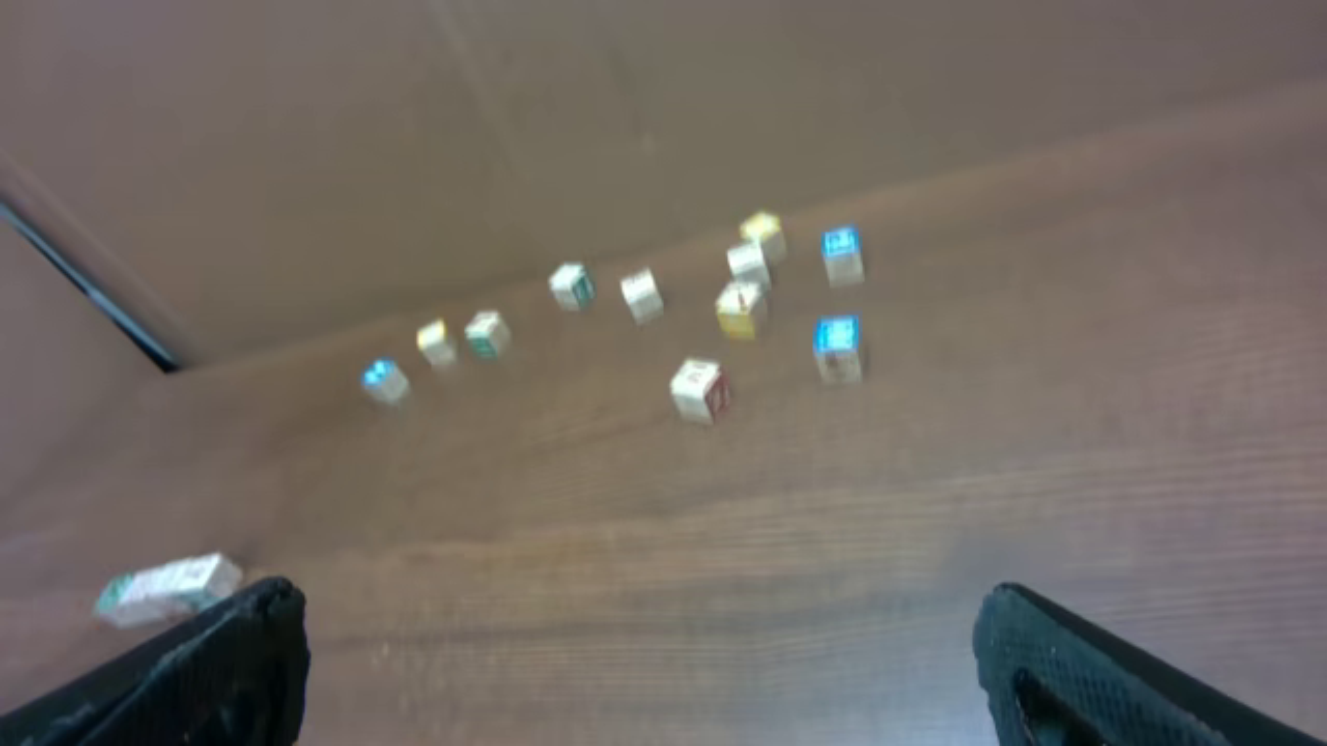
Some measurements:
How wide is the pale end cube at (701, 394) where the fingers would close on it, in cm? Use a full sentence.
The width of the pale end cube at (701, 394) is 4.2 cm.

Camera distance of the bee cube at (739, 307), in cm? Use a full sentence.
Seen from the camera, the bee cube at (739, 307) lies at a depth of 54.8 cm.

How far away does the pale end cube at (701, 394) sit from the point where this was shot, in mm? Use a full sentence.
The pale end cube at (701, 394) is at a depth of 486 mm.

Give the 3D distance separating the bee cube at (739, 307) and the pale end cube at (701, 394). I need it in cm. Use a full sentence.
A string stretched from the bee cube at (739, 307) to the pale end cube at (701, 394) would measure 9.8 cm.

